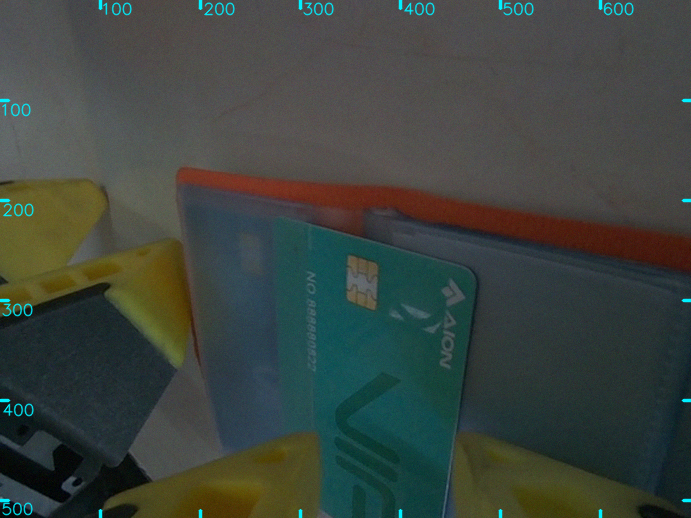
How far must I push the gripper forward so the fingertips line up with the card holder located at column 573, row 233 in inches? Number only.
0.2
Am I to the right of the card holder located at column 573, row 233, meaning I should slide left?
no
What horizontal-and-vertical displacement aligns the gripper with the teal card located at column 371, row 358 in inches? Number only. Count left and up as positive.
(0.1, 0.3)
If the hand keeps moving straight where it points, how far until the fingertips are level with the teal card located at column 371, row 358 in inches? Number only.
0.9
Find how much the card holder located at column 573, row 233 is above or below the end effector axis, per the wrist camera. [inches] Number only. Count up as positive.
1.8
